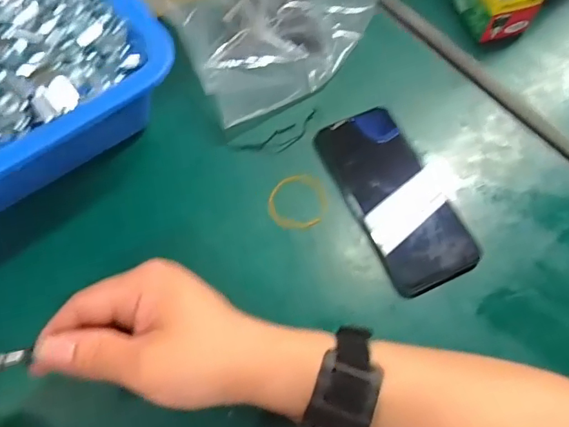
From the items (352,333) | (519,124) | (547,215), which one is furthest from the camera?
(519,124)

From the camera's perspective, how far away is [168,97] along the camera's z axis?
425 mm

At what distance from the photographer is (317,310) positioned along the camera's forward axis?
15.49 inches

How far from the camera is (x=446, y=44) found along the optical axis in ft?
1.548

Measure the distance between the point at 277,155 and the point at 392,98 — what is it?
0.386 feet

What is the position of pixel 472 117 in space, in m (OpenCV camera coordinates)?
(0.172, -0.088, 0.445)

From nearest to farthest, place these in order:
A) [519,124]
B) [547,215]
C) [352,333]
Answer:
[352,333] → [547,215] → [519,124]

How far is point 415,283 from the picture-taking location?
1.230 ft

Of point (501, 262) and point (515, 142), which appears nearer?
point (501, 262)

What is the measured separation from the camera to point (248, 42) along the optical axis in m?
0.436

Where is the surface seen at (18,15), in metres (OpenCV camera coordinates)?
(-0.184, -0.138, 0.343)

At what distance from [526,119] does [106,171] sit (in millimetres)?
372

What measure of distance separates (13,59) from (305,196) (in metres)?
0.230

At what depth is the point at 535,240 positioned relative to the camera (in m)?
0.392

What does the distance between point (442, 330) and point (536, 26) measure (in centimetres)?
33.6

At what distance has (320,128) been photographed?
43.5 cm

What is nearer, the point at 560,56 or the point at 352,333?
the point at 352,333

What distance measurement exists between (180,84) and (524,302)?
32.3 cm

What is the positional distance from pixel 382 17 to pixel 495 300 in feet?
0.928

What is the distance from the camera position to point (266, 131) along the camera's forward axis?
0.435 meters

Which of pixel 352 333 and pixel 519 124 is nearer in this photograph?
pixel 352 333

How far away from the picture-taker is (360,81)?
0.449 meters

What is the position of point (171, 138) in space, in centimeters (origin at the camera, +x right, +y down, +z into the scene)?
(-9.5, -6.5, 42.6)
